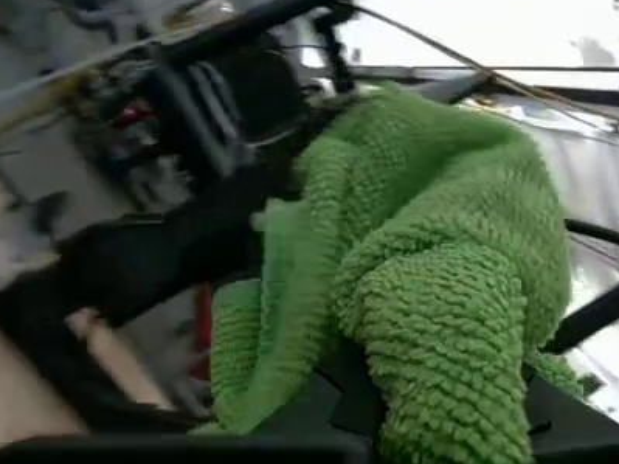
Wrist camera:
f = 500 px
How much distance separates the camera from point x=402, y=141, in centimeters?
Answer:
12.1
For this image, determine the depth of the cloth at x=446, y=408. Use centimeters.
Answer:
6.0
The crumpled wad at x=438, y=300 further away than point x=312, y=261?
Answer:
no
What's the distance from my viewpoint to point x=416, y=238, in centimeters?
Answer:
8.8
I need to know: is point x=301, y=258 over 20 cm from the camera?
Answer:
no
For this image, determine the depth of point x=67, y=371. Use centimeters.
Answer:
52.1
